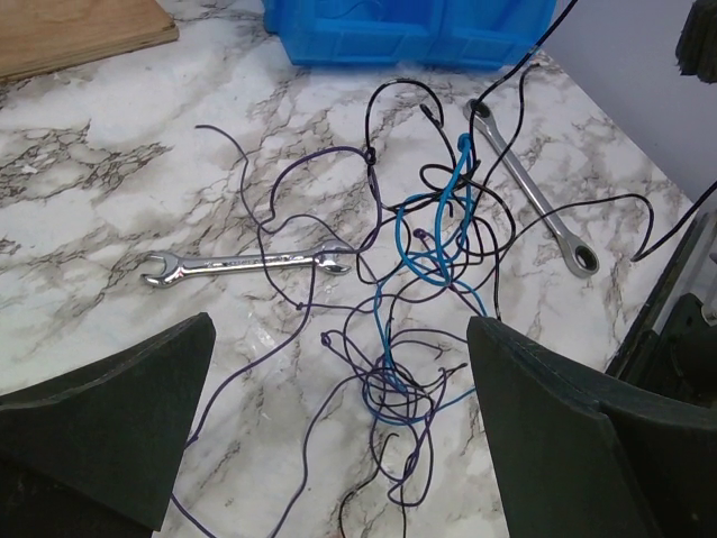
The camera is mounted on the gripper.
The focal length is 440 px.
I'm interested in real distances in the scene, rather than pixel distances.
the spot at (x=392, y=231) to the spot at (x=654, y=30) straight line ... 18.6 in
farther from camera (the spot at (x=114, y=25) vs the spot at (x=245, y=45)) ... the spot at (x=245, y=45)
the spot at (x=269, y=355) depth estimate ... 11.6 in
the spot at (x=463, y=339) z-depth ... 14.1 in
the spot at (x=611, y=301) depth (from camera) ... 17.6 in
